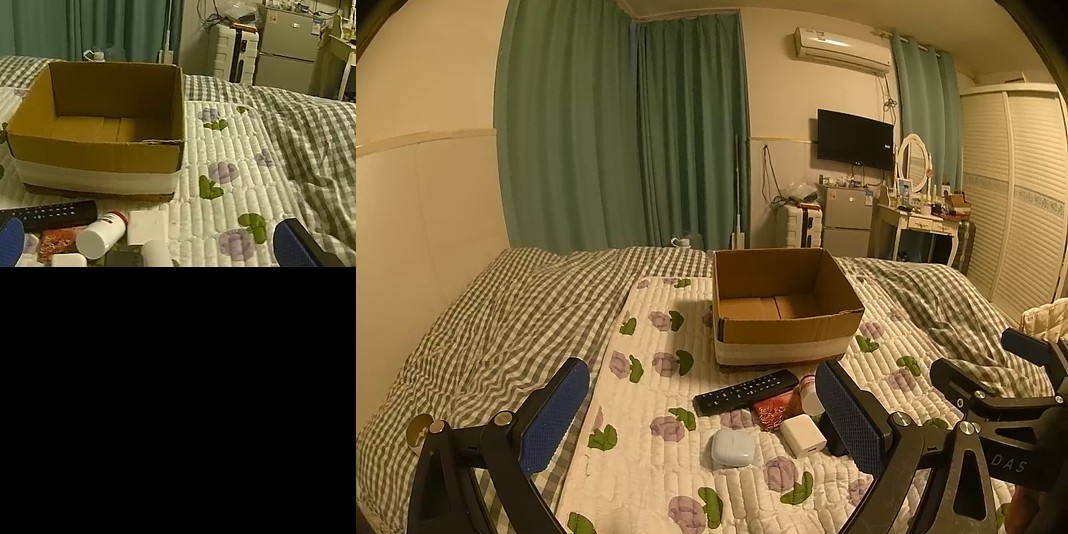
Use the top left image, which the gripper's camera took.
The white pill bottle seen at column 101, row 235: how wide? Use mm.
34 millimetres

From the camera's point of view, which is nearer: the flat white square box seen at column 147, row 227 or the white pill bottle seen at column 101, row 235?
The white pill bottle

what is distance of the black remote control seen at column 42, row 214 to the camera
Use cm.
35.8 centimetres

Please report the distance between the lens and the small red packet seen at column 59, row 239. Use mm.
343 millimetres

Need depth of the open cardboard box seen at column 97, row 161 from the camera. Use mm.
347 millimetres

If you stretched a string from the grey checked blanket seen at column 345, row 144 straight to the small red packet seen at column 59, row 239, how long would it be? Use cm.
41.3 centimetres

